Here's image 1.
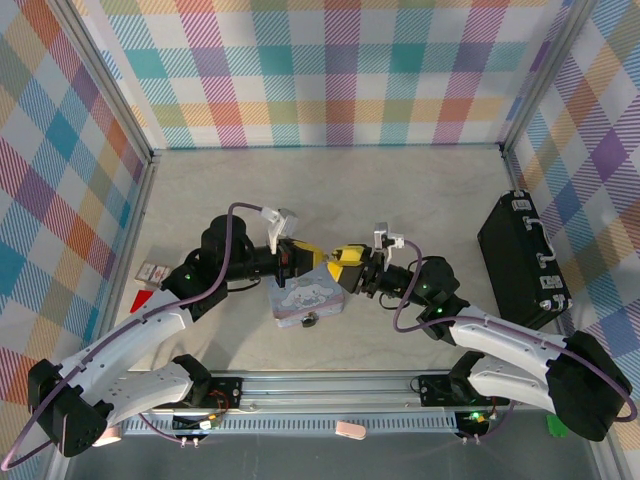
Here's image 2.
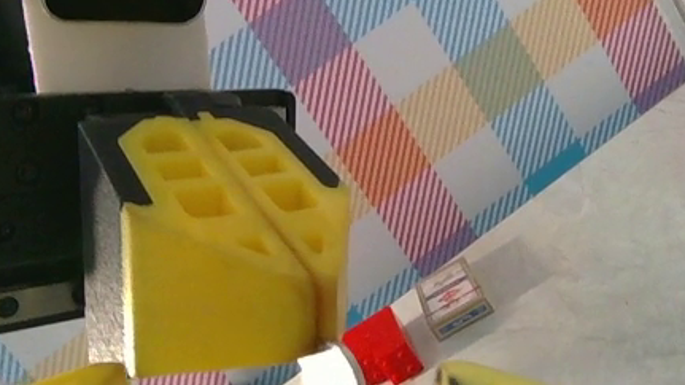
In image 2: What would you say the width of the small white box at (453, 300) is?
59 millimeters.
